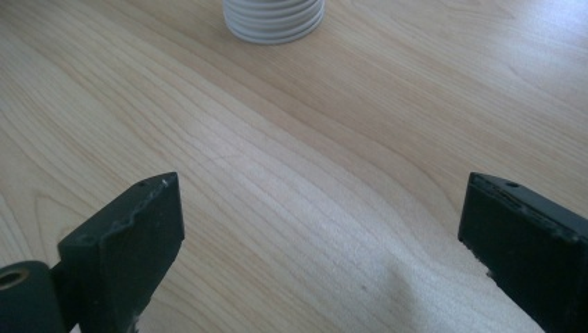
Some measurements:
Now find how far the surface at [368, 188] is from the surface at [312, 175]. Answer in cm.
~2.8 centimeters
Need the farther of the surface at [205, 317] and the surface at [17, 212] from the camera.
The surface at [17, 212]
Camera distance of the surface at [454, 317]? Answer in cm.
~12.0 centimeters
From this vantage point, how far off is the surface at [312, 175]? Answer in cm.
~15.4 centimeters
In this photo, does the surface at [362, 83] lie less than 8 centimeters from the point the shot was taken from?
No
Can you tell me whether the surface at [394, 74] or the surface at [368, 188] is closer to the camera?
The surface at [368, 188]
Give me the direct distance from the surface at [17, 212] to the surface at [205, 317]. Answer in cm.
~11.3 centimeters
